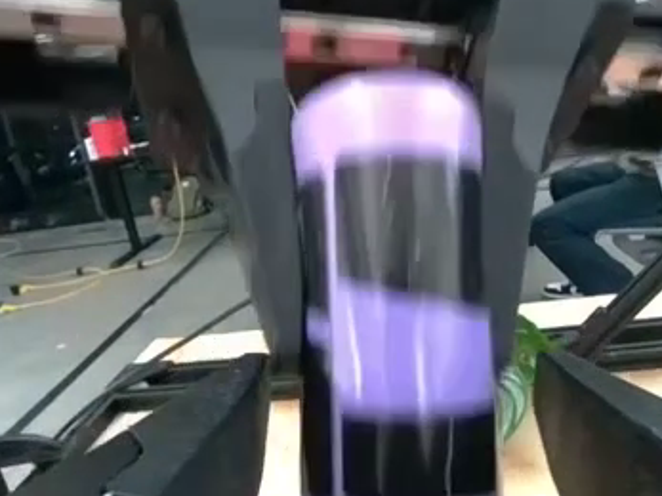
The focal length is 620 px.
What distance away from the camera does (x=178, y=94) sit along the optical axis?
0.435 ft

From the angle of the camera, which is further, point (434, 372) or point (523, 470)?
point (523, 470)

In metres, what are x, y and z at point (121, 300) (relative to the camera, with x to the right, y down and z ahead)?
(-1.366, 0.347, 4.070)

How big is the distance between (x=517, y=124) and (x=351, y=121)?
3.8 cm

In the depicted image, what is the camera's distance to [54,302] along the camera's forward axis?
14.122 feet

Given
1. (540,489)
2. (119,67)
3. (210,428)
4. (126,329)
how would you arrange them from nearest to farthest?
(210,428), (119,67), (540,489), (126,329)

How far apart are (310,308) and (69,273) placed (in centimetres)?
517.8

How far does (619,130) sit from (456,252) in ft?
0.330

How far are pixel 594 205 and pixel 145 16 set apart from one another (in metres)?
2.181

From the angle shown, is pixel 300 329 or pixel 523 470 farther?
pixel 523 470

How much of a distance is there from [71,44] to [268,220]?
0.077 meters

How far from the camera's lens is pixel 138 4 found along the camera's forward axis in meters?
0.121

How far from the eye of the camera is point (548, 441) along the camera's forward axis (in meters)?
0.098

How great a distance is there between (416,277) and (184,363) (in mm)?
706

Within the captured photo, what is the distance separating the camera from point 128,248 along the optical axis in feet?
17.197

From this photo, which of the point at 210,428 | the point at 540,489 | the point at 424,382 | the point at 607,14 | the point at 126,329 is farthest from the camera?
the point at 126,329

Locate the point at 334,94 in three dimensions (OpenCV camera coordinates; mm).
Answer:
(1, -28, 113)

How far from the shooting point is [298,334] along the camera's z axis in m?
0.105

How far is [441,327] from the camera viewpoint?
0.323 ft

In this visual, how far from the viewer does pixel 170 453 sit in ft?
0.221

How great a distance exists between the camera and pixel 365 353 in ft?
0.320

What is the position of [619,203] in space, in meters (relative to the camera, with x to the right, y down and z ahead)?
(0.964, -0.149, 2.027)

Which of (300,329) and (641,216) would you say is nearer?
(300,329)
